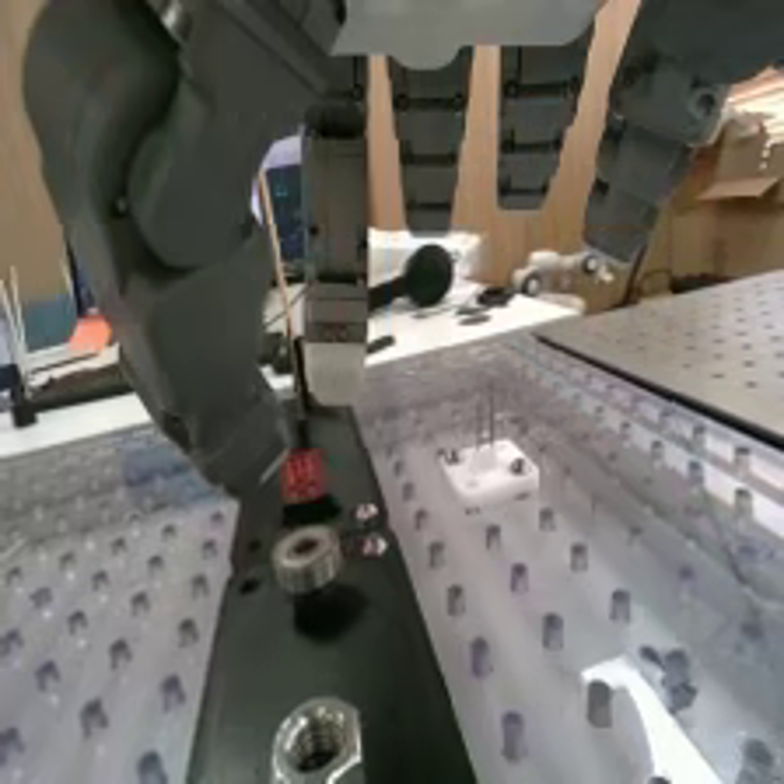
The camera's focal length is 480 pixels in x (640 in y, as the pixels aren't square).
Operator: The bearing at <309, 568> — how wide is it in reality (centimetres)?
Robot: 2.2 cm
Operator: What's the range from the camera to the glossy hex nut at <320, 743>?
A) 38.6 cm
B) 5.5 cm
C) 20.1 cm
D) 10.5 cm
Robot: D
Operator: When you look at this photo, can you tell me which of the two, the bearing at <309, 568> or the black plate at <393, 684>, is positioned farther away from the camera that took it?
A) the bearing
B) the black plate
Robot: A
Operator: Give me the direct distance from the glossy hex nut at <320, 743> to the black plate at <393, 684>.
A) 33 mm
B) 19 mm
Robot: A
